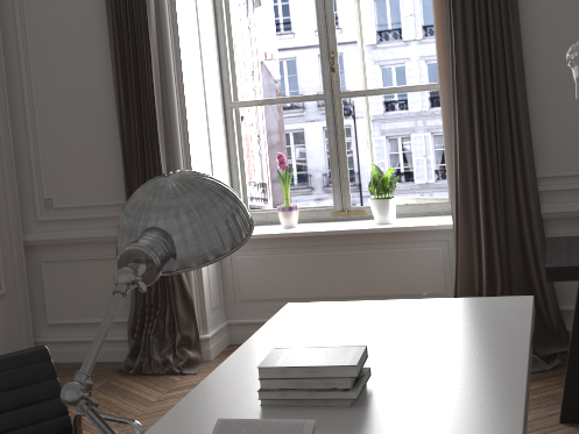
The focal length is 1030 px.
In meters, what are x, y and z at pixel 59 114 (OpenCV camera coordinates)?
(-1.40, -0.62, 6.20)

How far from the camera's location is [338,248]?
246 inches

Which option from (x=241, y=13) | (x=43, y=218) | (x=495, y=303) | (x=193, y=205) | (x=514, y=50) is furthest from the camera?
(x=241, y=13)

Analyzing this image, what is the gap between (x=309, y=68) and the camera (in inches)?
368

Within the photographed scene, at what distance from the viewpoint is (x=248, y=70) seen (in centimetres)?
937

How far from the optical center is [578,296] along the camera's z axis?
4.51 metres

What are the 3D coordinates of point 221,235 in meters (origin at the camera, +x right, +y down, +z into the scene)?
(-0.10, 0.03, 1.55)

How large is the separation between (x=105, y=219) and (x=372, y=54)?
383cm

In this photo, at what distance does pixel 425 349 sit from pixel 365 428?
70 cm

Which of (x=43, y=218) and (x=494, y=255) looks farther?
(x=43, y=218)

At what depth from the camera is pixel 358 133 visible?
9346 millimetres

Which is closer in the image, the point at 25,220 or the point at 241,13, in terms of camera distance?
the point at 25,220

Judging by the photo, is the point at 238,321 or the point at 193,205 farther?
the point at 238,321

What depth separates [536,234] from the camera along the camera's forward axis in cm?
550

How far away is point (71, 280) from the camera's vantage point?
6324 millimetres

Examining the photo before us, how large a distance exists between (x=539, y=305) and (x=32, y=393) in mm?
3431

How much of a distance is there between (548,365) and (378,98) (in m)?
4.28

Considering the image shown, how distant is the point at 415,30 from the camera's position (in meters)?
9.11

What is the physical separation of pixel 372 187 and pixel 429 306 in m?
2.58

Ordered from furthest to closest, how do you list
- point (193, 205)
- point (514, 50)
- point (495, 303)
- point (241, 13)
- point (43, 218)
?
point (241, 13) > point (43, 218) > point (514, 50) > point (495, 303) > point (193, 205)

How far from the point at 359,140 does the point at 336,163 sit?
9.50 ft

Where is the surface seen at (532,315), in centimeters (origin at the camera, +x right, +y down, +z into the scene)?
(80, 32, 348)

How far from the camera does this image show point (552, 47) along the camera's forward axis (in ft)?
17.9
